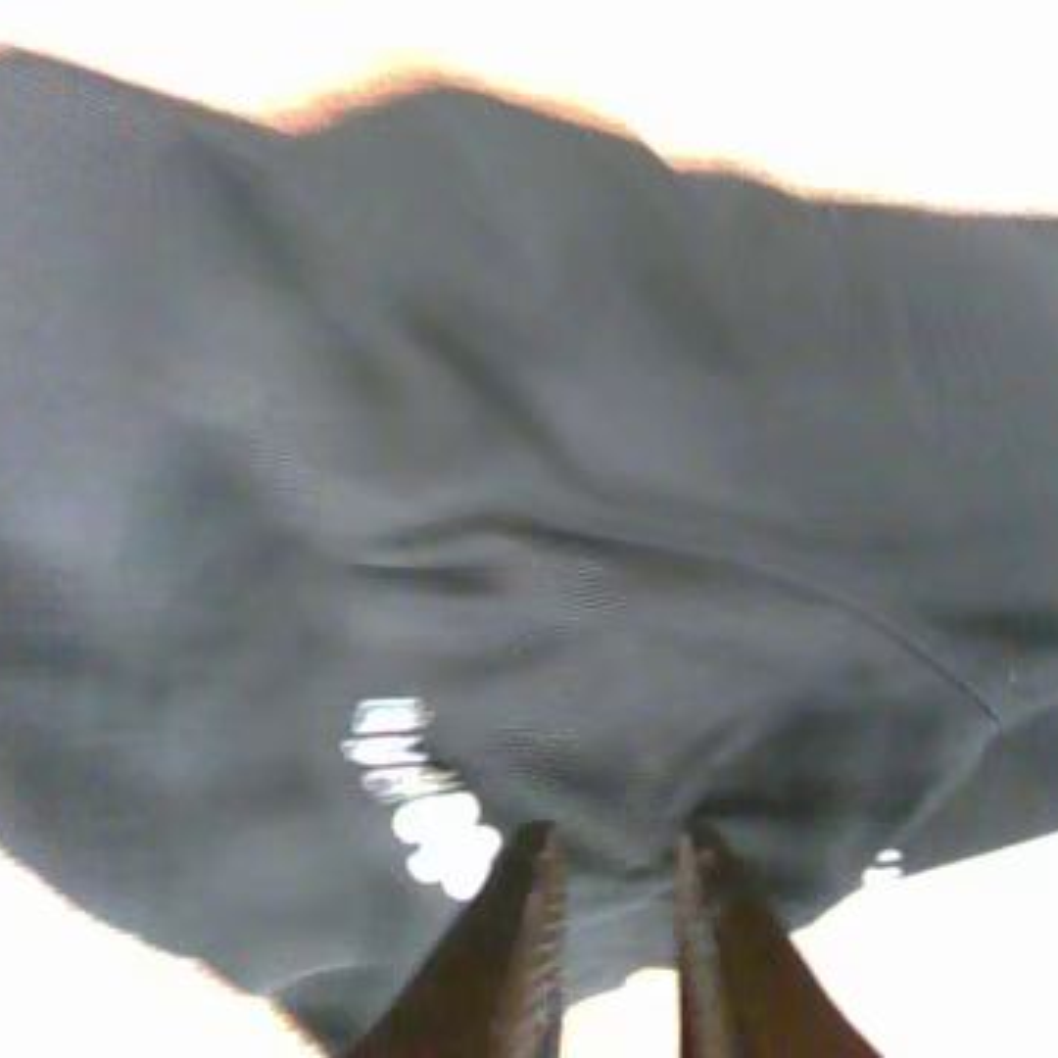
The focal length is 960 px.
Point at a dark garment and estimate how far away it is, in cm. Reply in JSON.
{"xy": [865, 527], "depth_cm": 22.6}
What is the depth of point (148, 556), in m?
0.182
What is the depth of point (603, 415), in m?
0.203
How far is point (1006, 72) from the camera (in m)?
0.216
